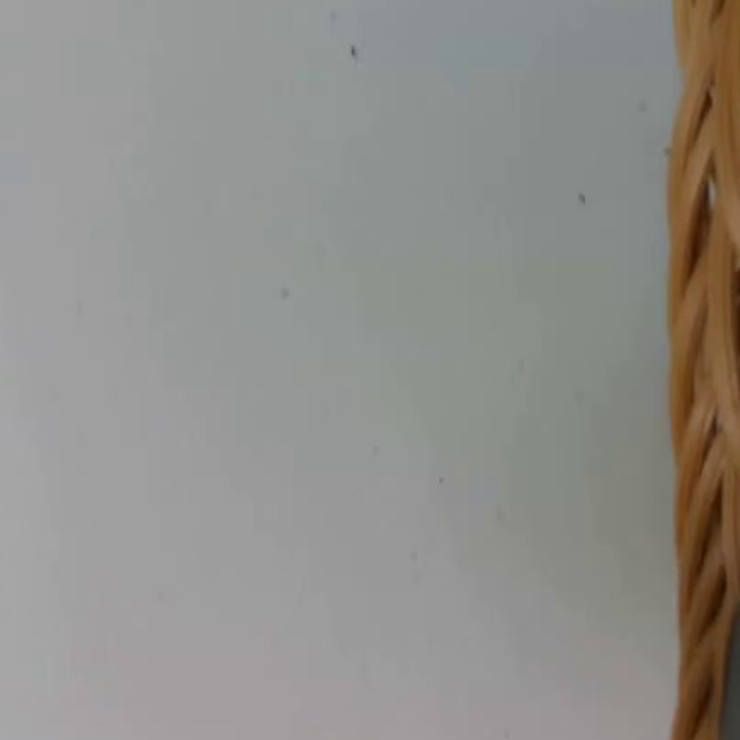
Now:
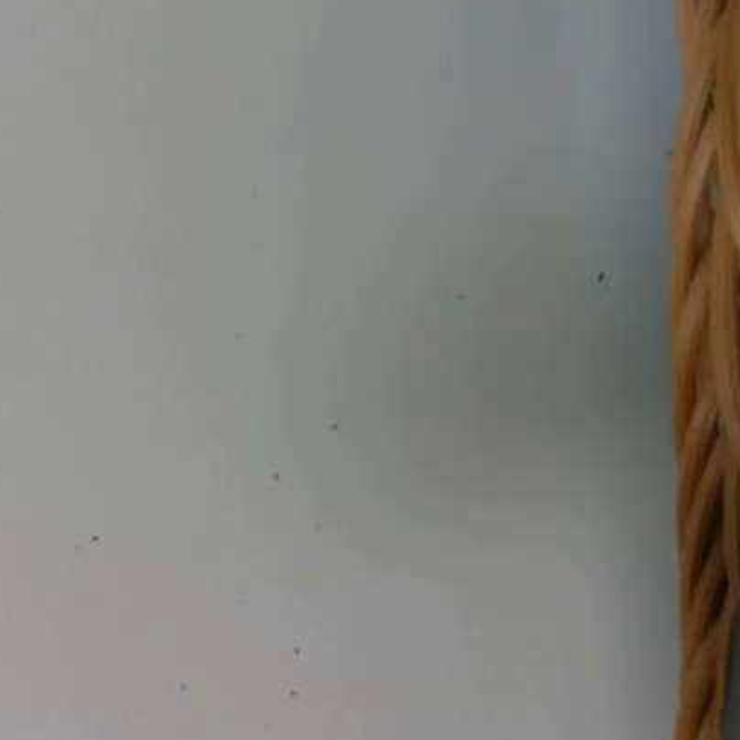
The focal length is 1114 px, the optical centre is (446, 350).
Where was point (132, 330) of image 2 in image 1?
[609, 593]
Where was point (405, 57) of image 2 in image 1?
out of view
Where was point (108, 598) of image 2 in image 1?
out of view
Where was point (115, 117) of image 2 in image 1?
[592, 413]
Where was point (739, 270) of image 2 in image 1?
moved
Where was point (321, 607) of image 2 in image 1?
out of view
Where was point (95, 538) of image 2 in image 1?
out of view
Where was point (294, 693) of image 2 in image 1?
out of view
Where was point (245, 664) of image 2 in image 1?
out of view
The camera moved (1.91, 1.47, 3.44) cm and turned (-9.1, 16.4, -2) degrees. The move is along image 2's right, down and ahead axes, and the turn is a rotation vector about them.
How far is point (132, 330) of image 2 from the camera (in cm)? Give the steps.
Same point in image 1: (609, 593)
Lens distortion: small
Without the rotation = (609, 593) rotated by (9.1, -16.4, 2) degrees = (282, 411)
Parallax in x = 282 - 132 = 150 px
Pixels from centre = 282 - 446 = -164 px
Depth = (focal length * move right - pixels from centre * move ahead) / parallax = (1114 * 1.91 - (-164) * 3.44) / 150 = (2127.74 - (-564.16)) / 150 = 2691.9 / 150 = 17.9 cm
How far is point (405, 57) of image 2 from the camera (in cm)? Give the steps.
Same point in image 1: out of view, so can't triangulate
Depth by eye ≈ 20.2 cm
